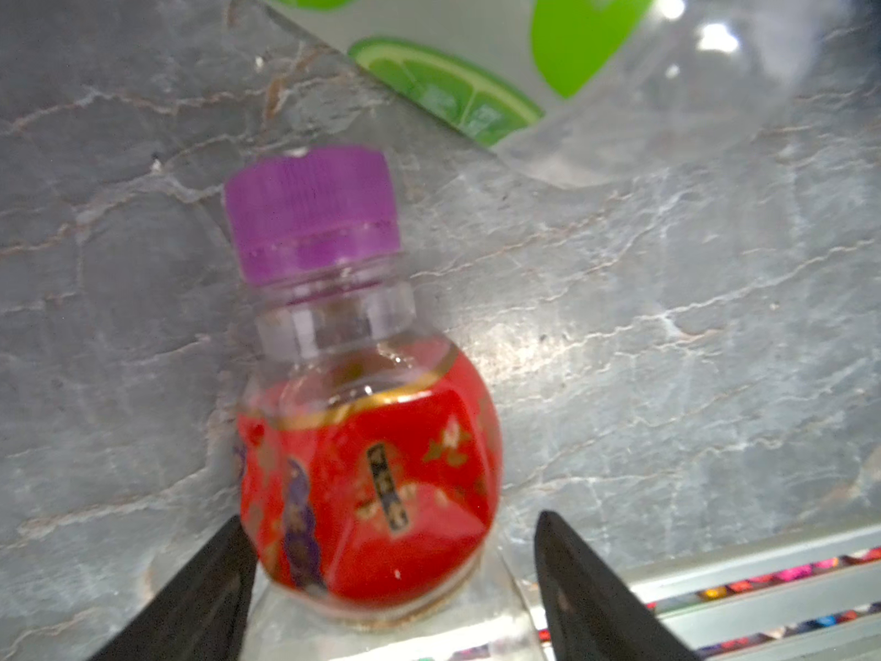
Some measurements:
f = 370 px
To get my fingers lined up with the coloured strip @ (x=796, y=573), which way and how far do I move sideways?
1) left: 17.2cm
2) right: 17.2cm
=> 2
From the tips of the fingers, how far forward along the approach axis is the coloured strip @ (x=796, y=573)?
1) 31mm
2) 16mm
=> 1
